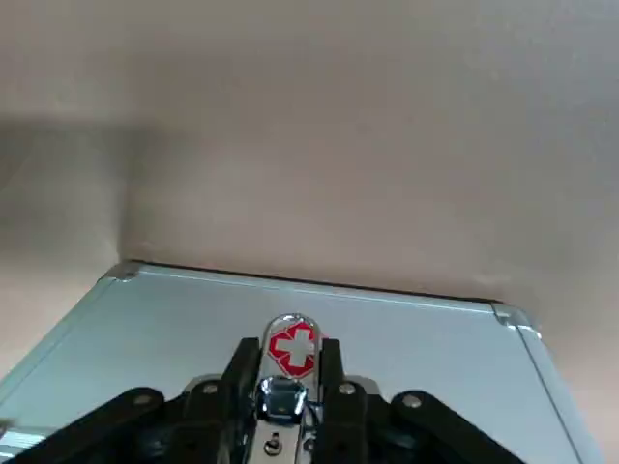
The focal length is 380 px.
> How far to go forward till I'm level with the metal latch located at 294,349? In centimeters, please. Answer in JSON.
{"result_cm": 0.8}
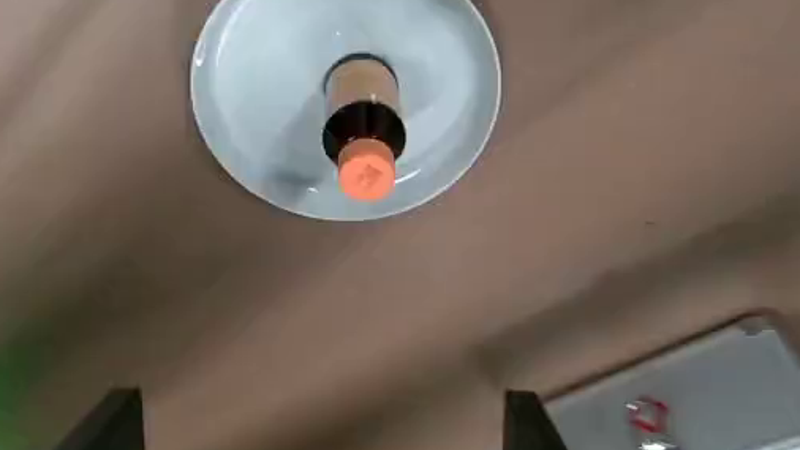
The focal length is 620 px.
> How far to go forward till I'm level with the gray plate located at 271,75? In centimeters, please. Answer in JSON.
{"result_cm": 22.6}
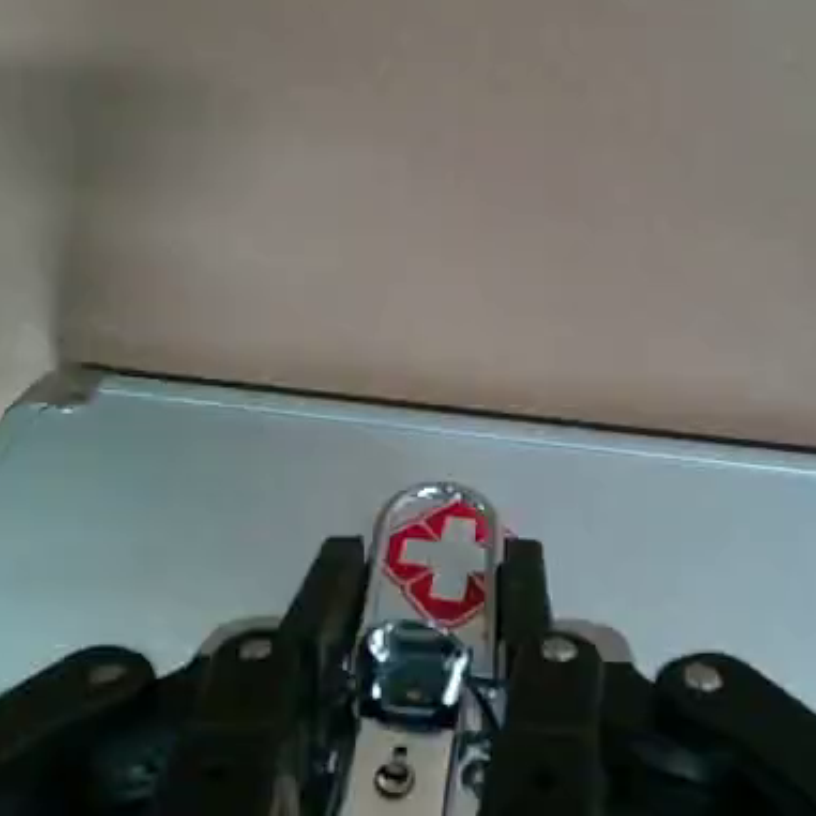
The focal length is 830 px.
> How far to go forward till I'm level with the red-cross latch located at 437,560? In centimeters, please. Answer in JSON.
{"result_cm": 0.9}
